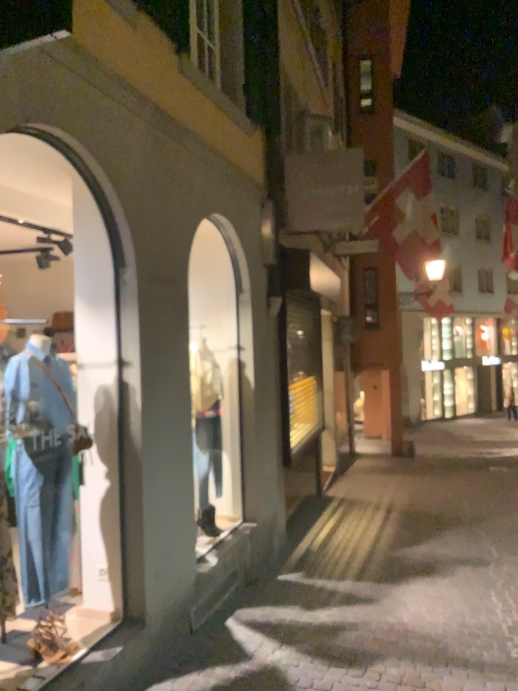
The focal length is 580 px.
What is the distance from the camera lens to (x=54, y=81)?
266 cm

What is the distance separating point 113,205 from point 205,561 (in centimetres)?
259

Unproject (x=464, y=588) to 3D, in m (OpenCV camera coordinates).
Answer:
(1.64, 2.00, 4.65)

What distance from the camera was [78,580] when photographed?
3398mm

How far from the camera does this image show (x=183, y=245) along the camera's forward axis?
3887 millimetres

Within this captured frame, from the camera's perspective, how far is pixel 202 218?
14.4 ft

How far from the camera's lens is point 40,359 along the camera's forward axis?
2.96 metres

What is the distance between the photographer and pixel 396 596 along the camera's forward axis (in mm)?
4438

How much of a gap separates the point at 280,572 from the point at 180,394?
6.90ft

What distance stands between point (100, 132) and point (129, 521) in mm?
2134

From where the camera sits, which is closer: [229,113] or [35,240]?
[35,240]

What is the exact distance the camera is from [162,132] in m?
3.67

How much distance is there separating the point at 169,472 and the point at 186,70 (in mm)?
2742

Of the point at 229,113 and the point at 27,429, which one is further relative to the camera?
the point at 229,113

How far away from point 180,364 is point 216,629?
1754mm

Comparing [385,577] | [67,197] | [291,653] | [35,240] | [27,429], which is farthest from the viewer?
[385,577]

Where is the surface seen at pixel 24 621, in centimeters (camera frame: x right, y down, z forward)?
(-115, 139, 286)

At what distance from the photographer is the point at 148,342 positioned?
3.41m

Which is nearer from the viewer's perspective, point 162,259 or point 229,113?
point 162,259

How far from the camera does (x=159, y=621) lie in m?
3.43

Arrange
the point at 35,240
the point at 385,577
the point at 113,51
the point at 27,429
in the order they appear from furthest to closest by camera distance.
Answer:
1. the point at 385,577
2. the point at 35,240
3. the point at 113,51
4. the point at 27,429

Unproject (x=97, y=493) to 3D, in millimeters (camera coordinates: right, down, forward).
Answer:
(-938, 910, 3402)

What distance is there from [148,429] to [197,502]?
1.00 meters
